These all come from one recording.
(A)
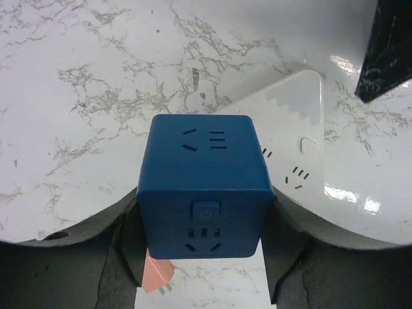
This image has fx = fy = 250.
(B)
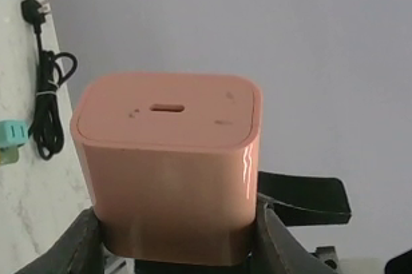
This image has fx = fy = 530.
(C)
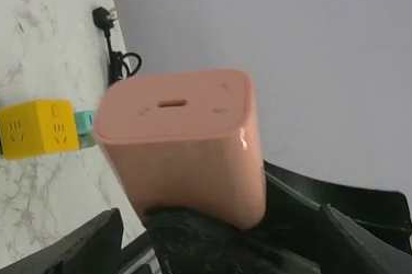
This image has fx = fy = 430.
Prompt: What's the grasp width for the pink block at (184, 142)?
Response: 40 mm

